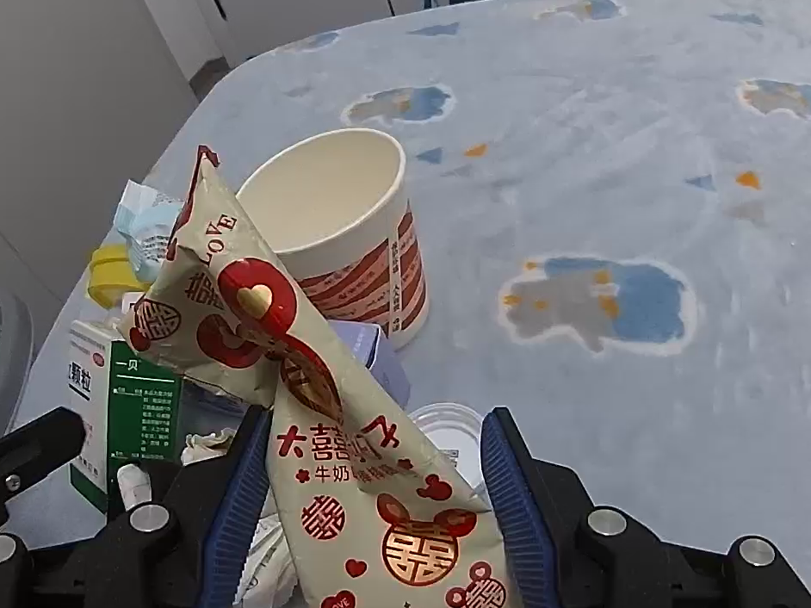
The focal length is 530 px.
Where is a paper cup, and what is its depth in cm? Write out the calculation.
Pixel: (332, 208)
Opposite edges: (296, 144), (425, 315)
Apparent span = sqrt((425 - 296)**2 + (315 - 144)**2) = 214 px
Actual span ~ 9.3 cm
Depth = focal length * actual span / apparent span = 530 * 9.3 / 214 = 23.0 cm
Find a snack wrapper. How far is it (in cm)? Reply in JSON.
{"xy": [399, 558], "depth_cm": 9.7}
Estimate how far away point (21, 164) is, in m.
0.607
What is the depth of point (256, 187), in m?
0.214
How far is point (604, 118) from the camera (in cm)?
30.1
